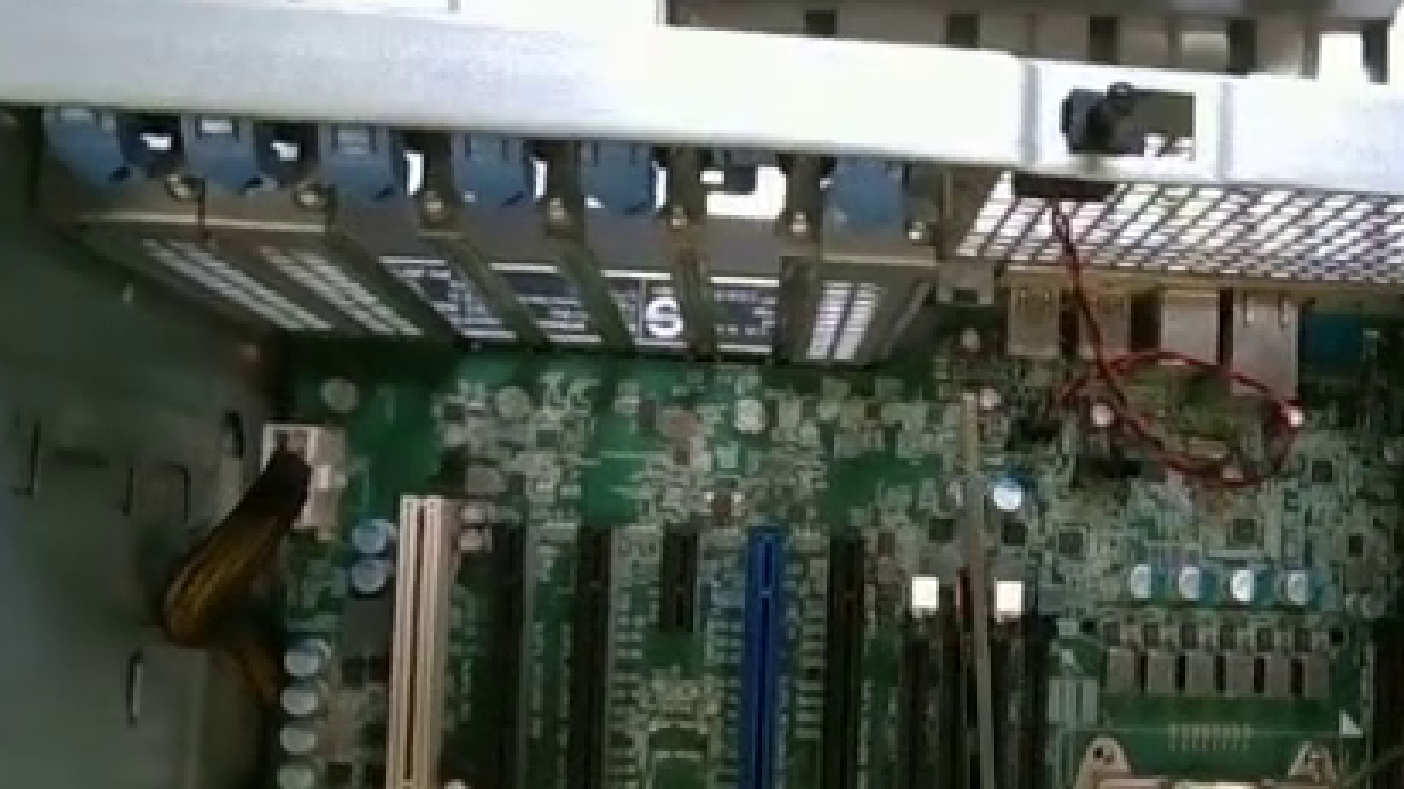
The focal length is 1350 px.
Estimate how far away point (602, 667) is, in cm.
32.4
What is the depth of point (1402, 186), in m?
0.200
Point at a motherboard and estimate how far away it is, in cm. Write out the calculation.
Position in the image: (650, 657)
Endpoints: (276, 742), (1378, 700)
Span in the image = √((1378 - 276)² + (742 - 700)²) = 1103 px
Real span ≈ 27.7 cm
Depth = focal length × real span / span in the image = 1350 × 27.7 / 1103 = 33.9 cm
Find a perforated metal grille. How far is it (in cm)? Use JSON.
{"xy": [1286, 233], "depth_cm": 27.7}
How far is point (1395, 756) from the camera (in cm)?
35.3
